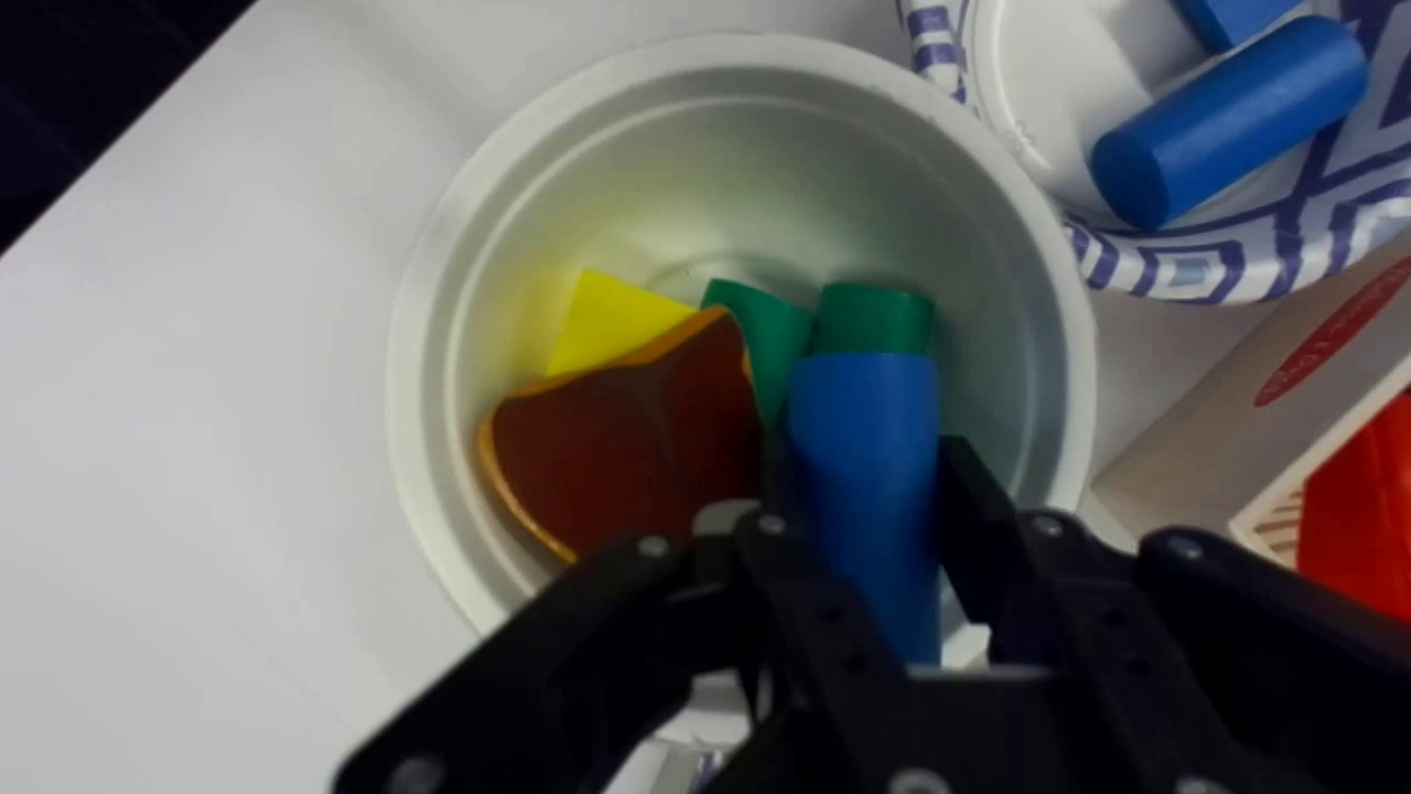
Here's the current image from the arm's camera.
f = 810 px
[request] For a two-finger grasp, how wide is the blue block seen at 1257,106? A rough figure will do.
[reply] The breadth of the blue block seen at 1257,106 is about 29 mm.
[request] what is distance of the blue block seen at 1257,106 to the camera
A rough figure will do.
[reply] The range from the camera to the blue block seen at 1257,106 is 217 mm.
